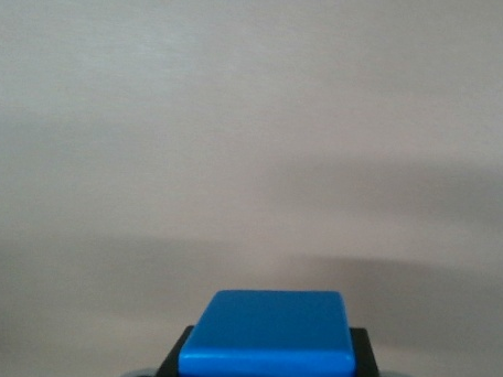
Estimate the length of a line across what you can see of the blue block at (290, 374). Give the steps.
Real span: about 5.0 cm
Edge pixels: (179, 374), (354, 374)
Apparent span = 354 - 179 = 175 px
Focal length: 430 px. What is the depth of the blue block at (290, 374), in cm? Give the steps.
Depth = focal length * real span / apparent span = 430 * 5.0 / 175 = 12.3 cm
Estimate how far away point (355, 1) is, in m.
0.234
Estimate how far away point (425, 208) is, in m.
0.255
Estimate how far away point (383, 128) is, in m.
0.247
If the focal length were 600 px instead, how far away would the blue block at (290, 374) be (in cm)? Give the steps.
Depth = focal length * real span / apparent span = 600 * 5.0 / 175 = 17.1 cm
